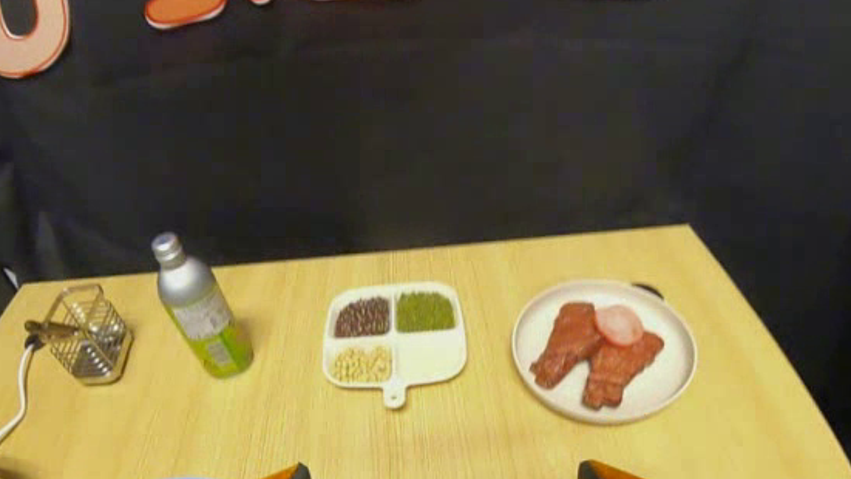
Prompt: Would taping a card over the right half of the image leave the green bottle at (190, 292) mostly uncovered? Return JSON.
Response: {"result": "yes"}

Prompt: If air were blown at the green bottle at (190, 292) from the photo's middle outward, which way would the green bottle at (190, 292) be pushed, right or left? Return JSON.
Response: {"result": "left"}

